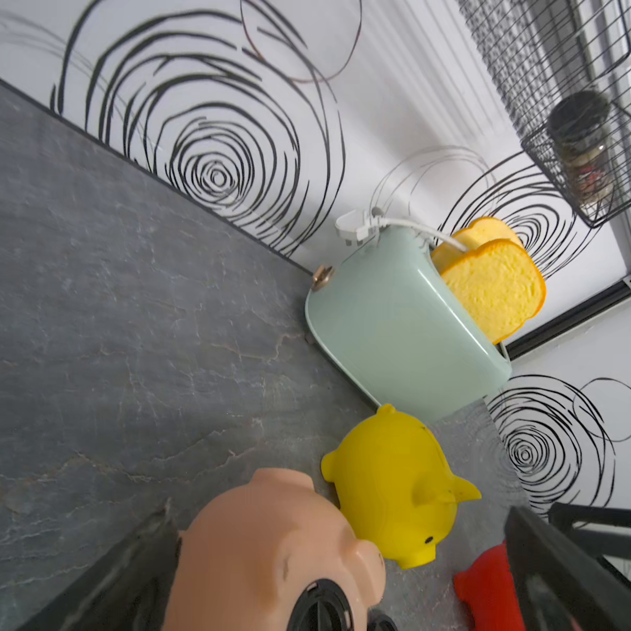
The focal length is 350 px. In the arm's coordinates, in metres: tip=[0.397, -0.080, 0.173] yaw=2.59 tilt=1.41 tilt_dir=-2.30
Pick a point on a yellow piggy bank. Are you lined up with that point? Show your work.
Yellow piggy bank: at (400, 491)
Where the gripper would land if lowered vertically: (90, 626)
Gap right in the image ≈ 0.161 m
Gap up in the image ≈ 0.089 m
Image right, in the arm's axes = (cos(yaw), sin(yaw)) = (cos(2.59), sin(2.59)) = (-0.852, 0.524)
Image up, in the arm's axes = (-sin(yaw), cos(yaw)) = (-0.524, -0.852)
Move = gap right * image right + gap up * image up = 0.161 * (-0.852, 0.524) + 0.089 * (-0.524, -0.852) = (-0.184, 0.009) m
Target = tip + move = (0.397, -0.080) + (-0.184, 0.009) = (0.213, -0.071) m
Length of the move = sqrt((-0.184)^2 + 0.009^2) = 0.184 m
Lined up (within 0.02 m)? 0.184 >= 0.02, so no
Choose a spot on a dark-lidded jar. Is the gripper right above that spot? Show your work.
Dark-lidded jar: at (576, 123)
Where the gripper would land if lowered vertically: (90, 626)
Gap right in the image ≈ 0.109 m
Gap up in the image ≈ 0.263 m
Image right, in the arm's axes = (cos(yaw), sin(yaw)) = (cos(2.59), sin(2.59)) = (-0.852, 0.524)
Image up, in the arm's axes = (-sin(yaw), cos(yaw)) = (-0.524, -0.852)
Move = gap right * image right + gap up * image up = 0.109 * (-0.852, 0.524) + 0.263 * (-0.524, -0.852) = (-0.231, -0.167) m
Target = tip + move = (0.397, -0.080) + (-0.231, -0.167) = (0.166, -0.247) m
Length of the move = sqrt((-0.231)^2 + (-0.167)^2) = 0.285 m
Lined up (within 0.02 m)? 0.285 >= 0.02, so no
